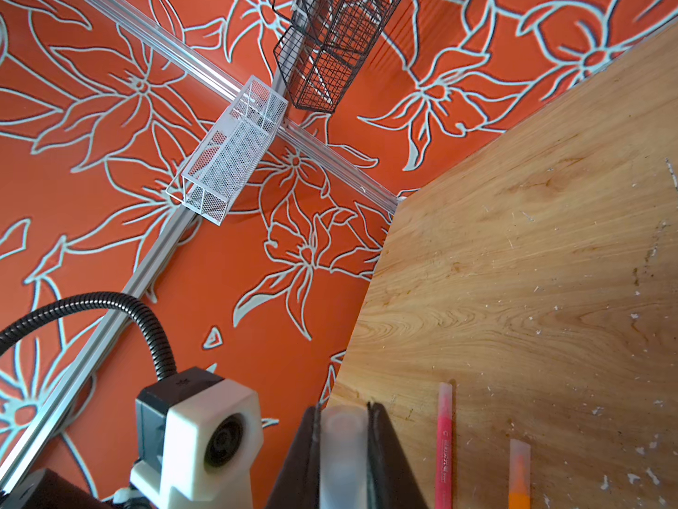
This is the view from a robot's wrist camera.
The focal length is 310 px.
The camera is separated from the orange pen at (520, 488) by 25 cm.
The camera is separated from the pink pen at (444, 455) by 33 cm.
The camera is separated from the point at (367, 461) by 9 cm.
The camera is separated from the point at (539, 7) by 40 cm.
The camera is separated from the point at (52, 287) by 55 cm.
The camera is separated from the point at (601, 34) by 40 cm.
